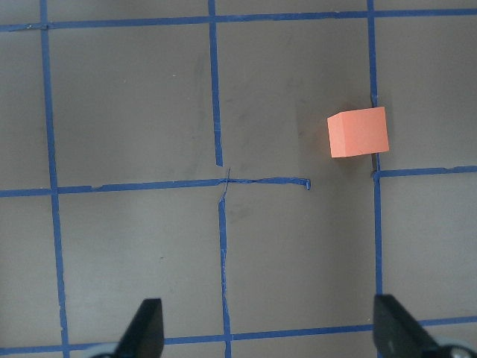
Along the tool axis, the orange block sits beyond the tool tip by 311 mm.
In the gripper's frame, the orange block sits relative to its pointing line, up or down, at 90 mm up.
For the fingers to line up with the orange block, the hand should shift 143 mm to the right.
